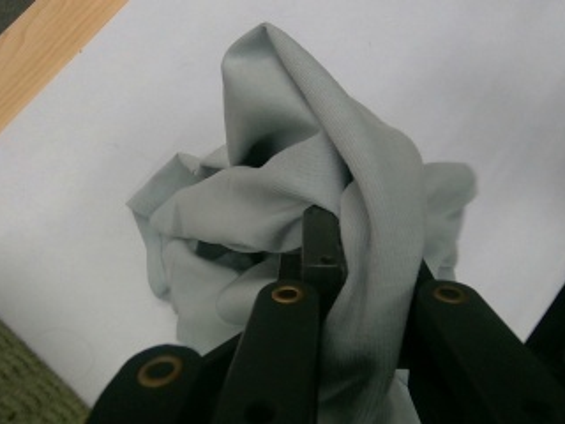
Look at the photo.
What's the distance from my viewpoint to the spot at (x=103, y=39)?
approximately 38.8 centimeters
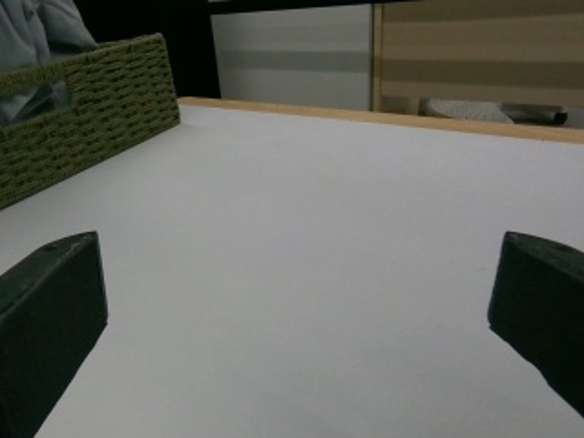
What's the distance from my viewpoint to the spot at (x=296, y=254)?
approximately 28.1 centimeters
